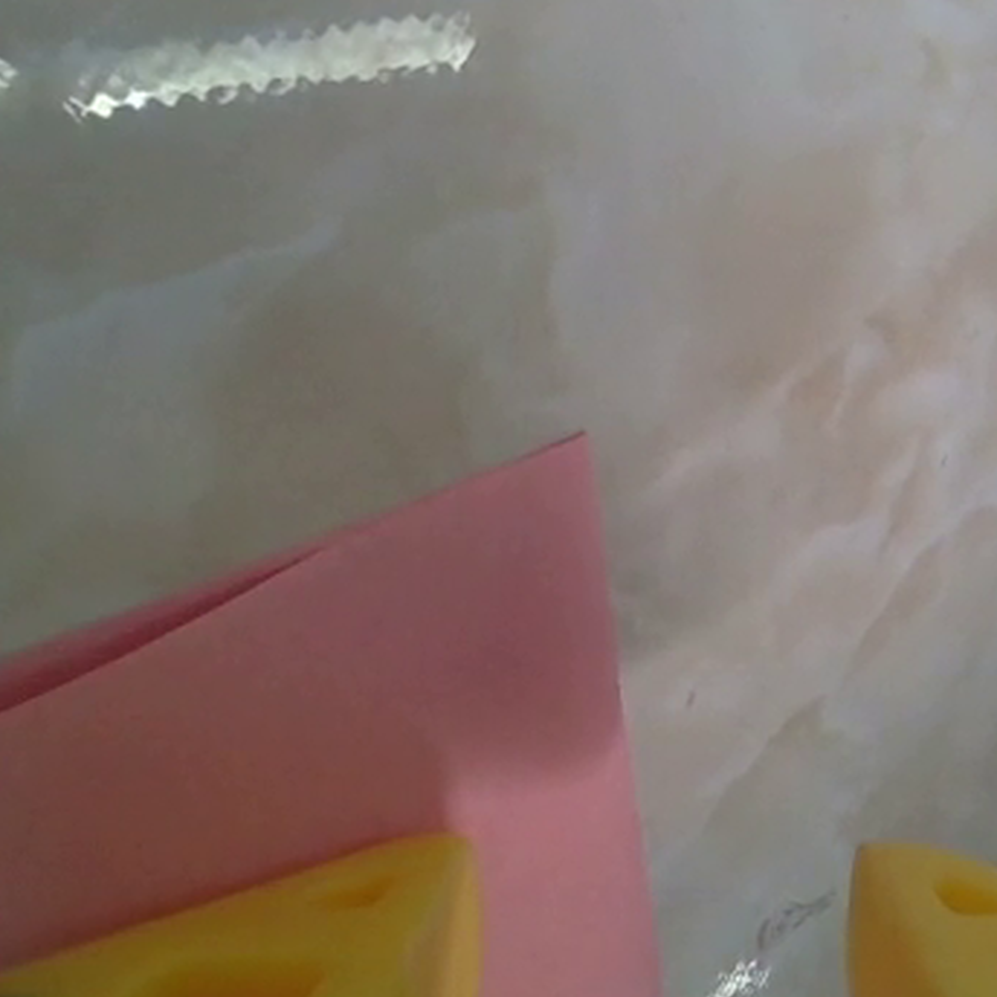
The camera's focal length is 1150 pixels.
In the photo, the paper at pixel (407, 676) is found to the left of the gripper.
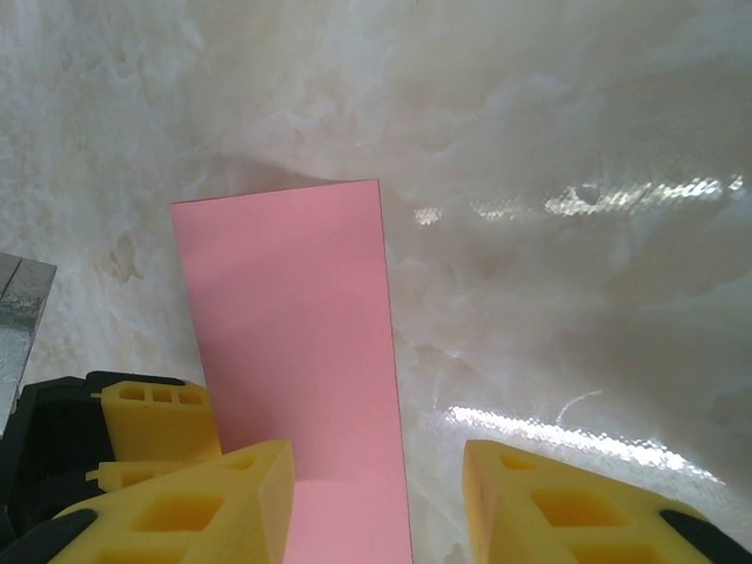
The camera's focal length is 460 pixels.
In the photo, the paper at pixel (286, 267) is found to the left of the gripper.
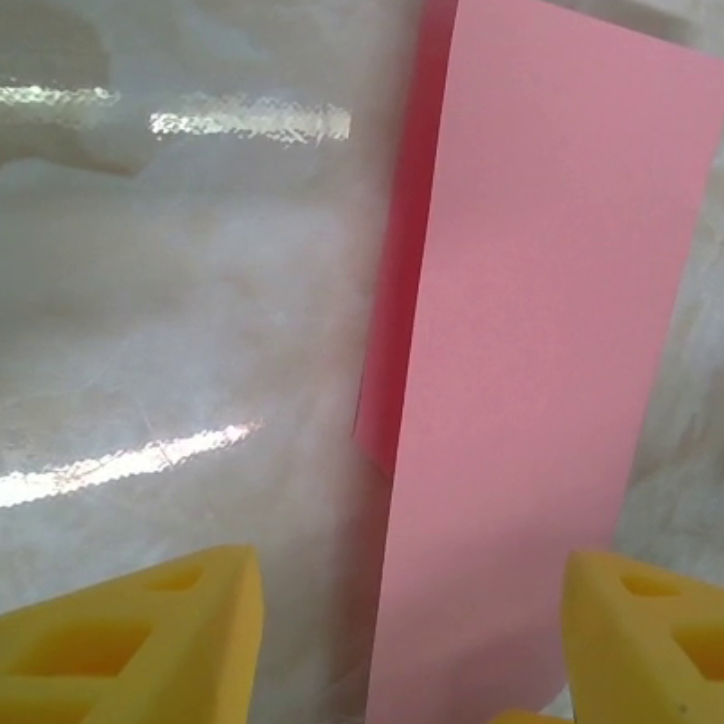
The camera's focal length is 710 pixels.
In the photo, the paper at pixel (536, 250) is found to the right of the gripper.
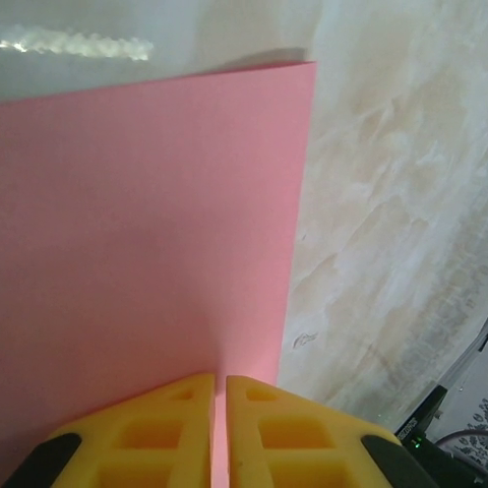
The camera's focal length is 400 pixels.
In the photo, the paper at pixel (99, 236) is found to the left of the gripper.
